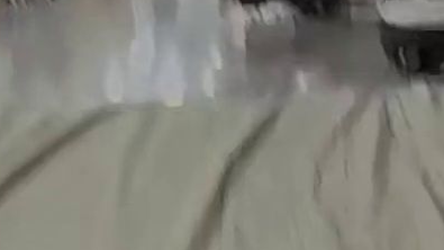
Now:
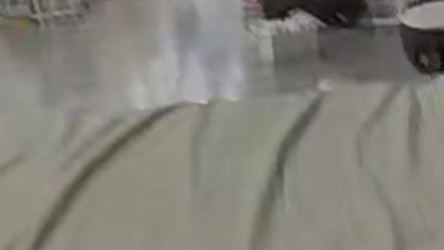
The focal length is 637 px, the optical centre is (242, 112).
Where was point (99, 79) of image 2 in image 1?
[72, 61]
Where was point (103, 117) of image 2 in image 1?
[38, 117]
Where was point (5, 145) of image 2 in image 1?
out of view
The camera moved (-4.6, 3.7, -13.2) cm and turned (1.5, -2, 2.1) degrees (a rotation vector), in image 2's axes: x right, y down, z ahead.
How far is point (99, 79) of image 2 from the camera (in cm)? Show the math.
Match in image 1: (72, 61)
Lens distortion: small
With the camera's turn undone = (72, 61) rotated by (-1.5, 2, -2.1) degrees = (94, 84)
Disparity in x = 94 - 99 = -5 px, too small to triangulate
Estimated depth ≈ 386.0 cm
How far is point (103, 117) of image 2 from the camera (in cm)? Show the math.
Match in image 1: (38, 117)
Lens distortion: too large to triangulate
Estimated depth ≈ 116.7 cm
